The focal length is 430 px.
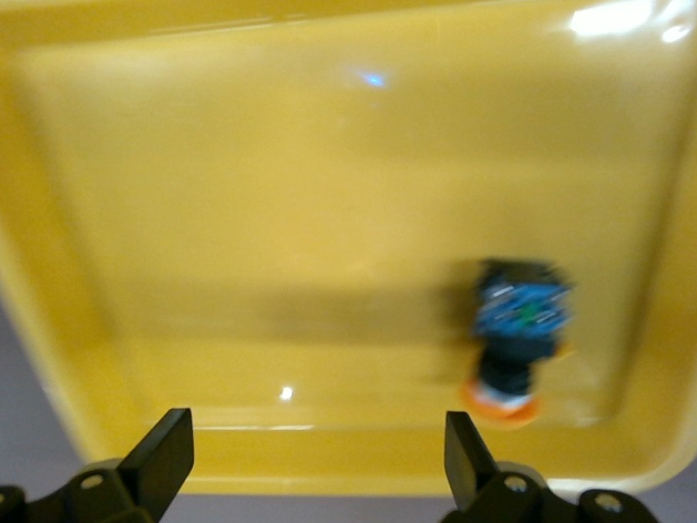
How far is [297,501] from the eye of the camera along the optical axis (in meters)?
0.29

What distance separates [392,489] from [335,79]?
0.21 m

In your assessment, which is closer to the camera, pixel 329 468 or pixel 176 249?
pixel 176 249

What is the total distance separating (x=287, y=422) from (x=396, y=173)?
0.17m

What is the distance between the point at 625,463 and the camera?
0.753ft

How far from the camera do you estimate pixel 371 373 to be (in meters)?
0.24

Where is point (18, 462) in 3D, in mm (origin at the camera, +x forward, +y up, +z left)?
(295, -139, 228)

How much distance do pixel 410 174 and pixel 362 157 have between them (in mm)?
23

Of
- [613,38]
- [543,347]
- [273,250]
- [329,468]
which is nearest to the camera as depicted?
[613,38]

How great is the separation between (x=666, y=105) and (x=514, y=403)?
144 mm

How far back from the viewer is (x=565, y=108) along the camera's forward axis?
17.6cm

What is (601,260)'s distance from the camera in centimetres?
20.3

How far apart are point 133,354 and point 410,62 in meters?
0.21

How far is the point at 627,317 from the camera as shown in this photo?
0.706 ft

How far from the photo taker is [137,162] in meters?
0.20

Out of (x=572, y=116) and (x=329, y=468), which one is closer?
(x=572, y=116)

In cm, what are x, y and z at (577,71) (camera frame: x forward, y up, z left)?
(17.0, 7.6, -9.2)

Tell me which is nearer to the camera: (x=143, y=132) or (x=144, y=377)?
(x=143, y=132)

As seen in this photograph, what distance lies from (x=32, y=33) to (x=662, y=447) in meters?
0.35

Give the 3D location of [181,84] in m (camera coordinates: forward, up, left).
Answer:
(0.183, 0.076, 0.071)

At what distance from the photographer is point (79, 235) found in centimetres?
21.6

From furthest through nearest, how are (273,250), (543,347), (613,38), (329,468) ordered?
1. (329,468)
2. (273,250)
3. (543,347)
4. (613,38)

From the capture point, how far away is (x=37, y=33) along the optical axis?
0.18 meters
